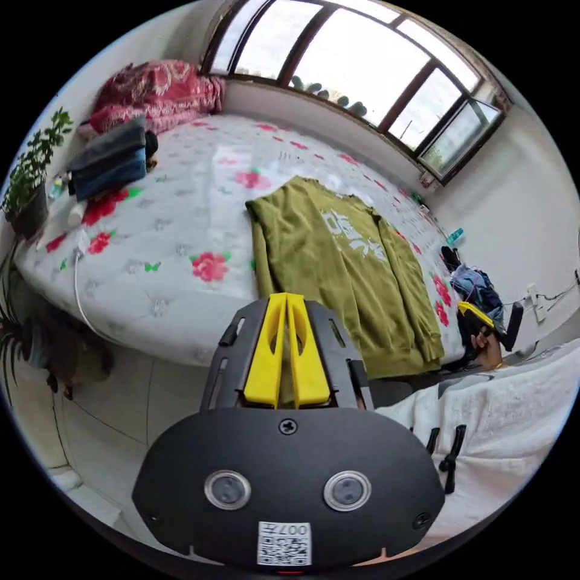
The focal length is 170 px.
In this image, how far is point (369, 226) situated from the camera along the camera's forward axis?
643 mm

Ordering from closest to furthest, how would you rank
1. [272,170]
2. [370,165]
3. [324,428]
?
[324,428] < [272,170] < [370,165]

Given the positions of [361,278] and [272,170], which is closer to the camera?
[361,278]

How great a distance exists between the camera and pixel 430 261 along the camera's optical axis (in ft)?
2.72

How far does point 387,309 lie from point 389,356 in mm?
132

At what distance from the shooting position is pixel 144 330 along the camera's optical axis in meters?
0.24

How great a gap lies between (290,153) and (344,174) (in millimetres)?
375

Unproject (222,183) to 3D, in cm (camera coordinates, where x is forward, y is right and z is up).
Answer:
(47.3, -23.6, 37.9)

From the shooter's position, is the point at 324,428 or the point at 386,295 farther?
the point at 386,295

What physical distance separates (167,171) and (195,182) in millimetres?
164

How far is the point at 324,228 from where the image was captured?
0.48 m

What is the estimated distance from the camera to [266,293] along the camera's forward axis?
1.069ft

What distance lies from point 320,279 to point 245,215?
276mm

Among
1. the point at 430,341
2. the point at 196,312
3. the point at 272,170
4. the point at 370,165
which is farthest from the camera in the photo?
the point at 370,165

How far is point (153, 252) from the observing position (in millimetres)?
299

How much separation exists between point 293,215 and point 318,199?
18.4 cm

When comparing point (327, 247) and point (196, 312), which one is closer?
point (196, 312)

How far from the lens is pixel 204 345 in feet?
0.91

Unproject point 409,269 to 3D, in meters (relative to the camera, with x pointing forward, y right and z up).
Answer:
(0.583, 0.477, 0.103)

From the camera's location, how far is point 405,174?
4.938 feet

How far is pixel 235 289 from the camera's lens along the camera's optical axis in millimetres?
335

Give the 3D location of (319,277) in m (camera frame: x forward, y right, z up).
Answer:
(0.392, 0.065, 0.043)

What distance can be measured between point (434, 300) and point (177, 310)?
0.96 metres
